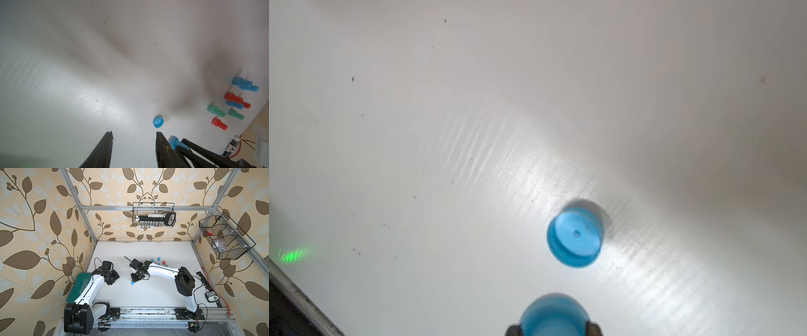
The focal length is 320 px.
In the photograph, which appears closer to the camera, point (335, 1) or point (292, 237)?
point (335, 1)

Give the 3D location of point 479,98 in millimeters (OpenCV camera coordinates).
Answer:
(-27, -31, 150)

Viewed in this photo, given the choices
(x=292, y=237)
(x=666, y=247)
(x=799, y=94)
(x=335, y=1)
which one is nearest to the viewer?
(x=799, y=94)

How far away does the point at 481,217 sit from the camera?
16.4 cm

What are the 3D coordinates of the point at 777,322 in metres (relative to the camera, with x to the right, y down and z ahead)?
(0.097, 0.059, 0.124)

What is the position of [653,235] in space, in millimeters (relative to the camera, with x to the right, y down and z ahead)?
(51, 27, 135)

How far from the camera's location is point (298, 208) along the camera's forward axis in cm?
21.6

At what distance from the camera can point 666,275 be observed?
0.447ft

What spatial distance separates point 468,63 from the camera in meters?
0.148

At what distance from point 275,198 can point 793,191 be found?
0.959ft

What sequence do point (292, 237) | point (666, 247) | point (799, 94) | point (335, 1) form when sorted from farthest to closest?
point (292, 237) > point (335, 1) > point (666, 247) > point (799, 94)

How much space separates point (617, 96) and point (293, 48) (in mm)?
183

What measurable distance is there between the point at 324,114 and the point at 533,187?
13.2 cm

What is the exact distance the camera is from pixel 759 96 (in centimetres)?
11.0

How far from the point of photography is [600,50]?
0.126 meters

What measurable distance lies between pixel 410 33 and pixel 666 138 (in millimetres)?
127

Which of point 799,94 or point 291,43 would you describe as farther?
point 291,43

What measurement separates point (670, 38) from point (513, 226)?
104 millimetres

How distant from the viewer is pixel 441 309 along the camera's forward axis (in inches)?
7.45

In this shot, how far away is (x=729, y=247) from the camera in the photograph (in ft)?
0.408

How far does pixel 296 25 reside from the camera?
0.181 metres

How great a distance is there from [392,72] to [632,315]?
0.162 m

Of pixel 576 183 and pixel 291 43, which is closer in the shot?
pixel 576 183
